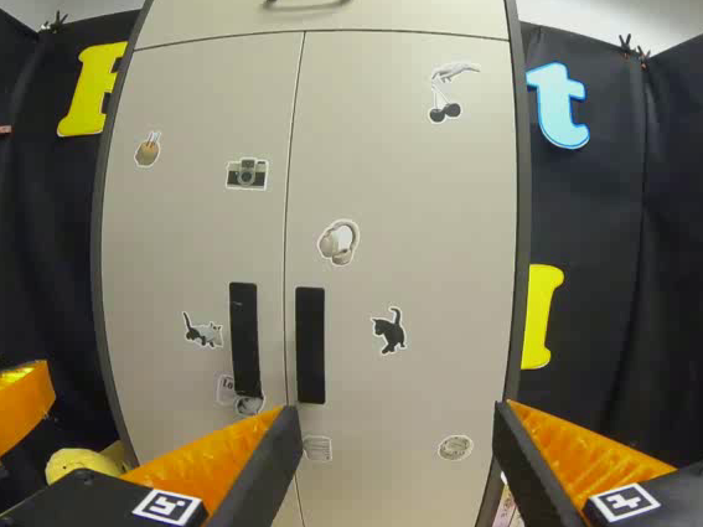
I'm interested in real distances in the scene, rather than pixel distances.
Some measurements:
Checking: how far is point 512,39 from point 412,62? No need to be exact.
Best guess: 15 cm.
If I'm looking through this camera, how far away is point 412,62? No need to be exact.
38 cm, roughly.
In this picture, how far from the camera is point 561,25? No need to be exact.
Point 561,25 sits about 74 cm away.
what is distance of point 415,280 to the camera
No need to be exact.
40 cm.
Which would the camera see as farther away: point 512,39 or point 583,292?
That's point 583,292.
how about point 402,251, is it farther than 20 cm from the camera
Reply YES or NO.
YES
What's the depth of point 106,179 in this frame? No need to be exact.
41 cm from the camera.
